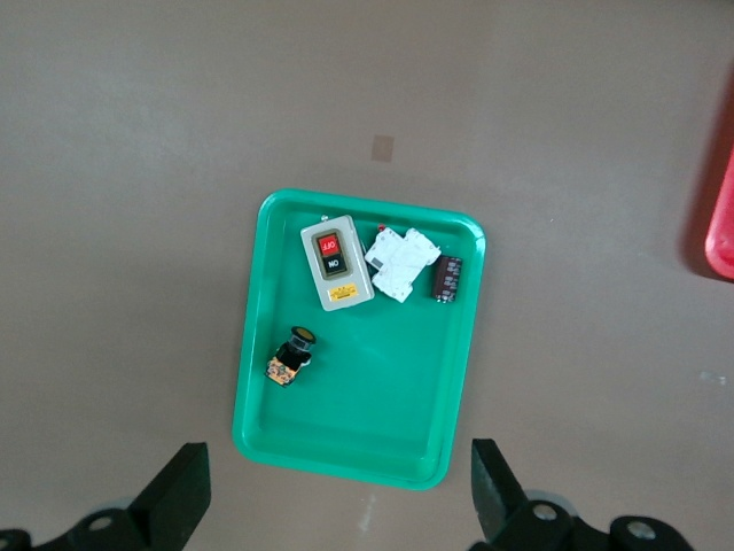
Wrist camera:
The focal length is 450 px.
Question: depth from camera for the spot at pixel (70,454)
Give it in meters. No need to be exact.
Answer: 0.59 meters

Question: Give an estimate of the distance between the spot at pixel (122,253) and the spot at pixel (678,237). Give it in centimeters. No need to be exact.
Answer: 67 centimeters

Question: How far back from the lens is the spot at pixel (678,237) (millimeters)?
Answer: 506 millimeters

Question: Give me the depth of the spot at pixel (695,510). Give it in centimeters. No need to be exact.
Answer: 54 centimeters

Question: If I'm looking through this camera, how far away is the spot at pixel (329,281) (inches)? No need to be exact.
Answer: 19 inches

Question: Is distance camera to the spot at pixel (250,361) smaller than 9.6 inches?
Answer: no

